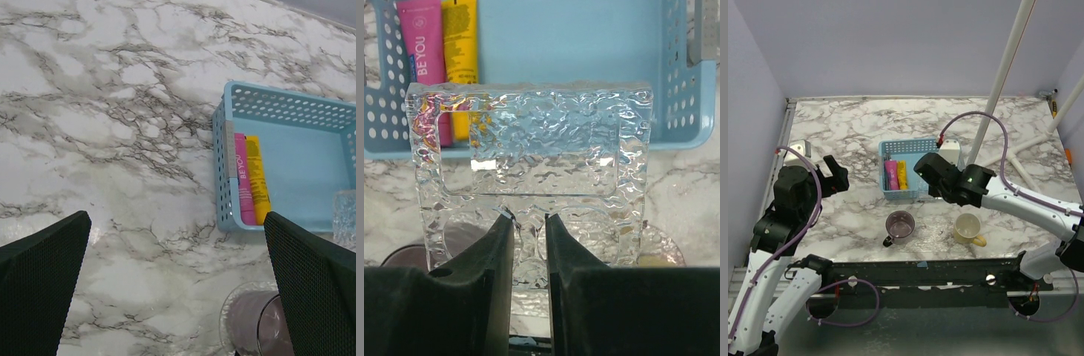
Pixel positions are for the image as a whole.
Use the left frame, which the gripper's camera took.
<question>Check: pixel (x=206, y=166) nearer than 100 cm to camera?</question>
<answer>Yes.</answer>
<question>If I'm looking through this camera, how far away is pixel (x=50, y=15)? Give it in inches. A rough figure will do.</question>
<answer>18 in.</answer>
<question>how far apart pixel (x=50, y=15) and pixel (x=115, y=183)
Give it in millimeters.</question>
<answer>285 mm.</answer>
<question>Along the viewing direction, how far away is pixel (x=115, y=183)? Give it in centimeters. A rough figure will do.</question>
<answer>41 cm.</answer>
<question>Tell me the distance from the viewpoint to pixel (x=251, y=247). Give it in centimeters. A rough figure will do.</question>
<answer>43 cm.</answer>
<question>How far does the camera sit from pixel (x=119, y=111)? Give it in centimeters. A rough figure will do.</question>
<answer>44 cm.</answer>
